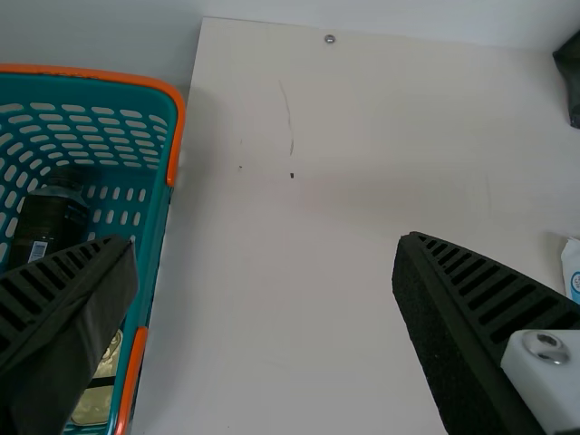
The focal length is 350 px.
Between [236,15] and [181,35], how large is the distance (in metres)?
0.089

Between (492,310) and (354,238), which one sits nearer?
(492,310)

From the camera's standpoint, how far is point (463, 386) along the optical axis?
0.070 m

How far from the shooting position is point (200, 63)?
442mm

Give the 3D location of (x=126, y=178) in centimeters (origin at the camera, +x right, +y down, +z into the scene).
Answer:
(-24.8, -5.1, 53.3)

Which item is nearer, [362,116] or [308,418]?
[308,418]

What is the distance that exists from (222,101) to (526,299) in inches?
15.84

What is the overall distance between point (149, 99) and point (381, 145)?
10.54 inches

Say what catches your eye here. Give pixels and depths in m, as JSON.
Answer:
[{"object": "dark bottle", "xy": [50, 217], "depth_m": 0.435}]

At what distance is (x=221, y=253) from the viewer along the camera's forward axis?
36.1 centimetres

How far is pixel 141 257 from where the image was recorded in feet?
0.958

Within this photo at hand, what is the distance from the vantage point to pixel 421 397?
1.073ft

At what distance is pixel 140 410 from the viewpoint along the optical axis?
12.10 inches

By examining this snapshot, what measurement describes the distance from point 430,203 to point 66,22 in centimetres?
53.6

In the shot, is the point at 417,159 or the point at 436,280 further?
the point at 417,159

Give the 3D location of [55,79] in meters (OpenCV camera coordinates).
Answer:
(-0.250, -0.141, 0.373)

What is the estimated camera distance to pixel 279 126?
418 millimetres

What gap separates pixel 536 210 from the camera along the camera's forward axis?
0.404 metres
